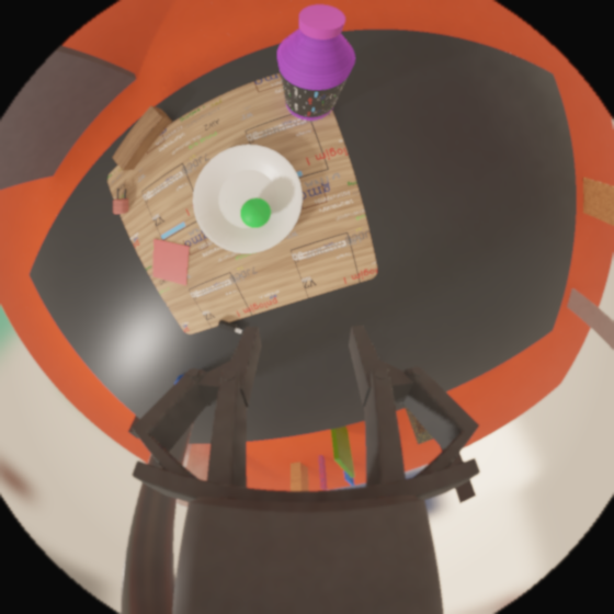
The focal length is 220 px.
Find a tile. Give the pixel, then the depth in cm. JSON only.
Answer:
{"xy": [170, 261], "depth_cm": 32.9}

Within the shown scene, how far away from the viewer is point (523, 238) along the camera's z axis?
31.3 cm

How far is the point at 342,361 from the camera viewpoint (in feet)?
1.504

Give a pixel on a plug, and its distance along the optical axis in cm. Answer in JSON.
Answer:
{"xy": [229, 326], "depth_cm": 38.9}

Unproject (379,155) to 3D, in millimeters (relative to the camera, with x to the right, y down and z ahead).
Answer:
(106, -220, 259)

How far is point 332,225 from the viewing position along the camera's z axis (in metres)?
0.316

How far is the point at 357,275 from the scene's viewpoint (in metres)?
0.359

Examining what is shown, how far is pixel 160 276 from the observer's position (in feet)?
1.123

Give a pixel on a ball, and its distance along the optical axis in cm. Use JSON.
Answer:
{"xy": [256, 213], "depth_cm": 25.9}

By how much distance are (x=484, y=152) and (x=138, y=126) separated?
0.562 metres

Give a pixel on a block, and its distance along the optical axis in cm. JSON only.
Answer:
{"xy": [141, 138], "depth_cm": 19.5}

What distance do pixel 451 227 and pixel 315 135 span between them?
0.877 feet

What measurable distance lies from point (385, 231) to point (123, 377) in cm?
78.3

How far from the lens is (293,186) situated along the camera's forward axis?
0.885 feet

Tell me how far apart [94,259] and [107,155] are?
21.6 centimetres

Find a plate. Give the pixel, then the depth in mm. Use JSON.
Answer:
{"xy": [240, 184], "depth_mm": 275}

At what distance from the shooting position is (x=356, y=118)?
23.1 centimetres

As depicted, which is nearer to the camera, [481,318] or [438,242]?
[438,242]

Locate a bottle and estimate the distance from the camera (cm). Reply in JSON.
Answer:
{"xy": [315, 69], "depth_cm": 10.5}

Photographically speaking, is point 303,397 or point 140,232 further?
point 303,397

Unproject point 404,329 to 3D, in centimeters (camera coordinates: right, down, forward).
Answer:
(19.6, 4.6, 42.1)

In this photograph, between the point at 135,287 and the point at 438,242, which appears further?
the point at 135,287

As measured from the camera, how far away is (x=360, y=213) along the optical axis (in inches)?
12.06
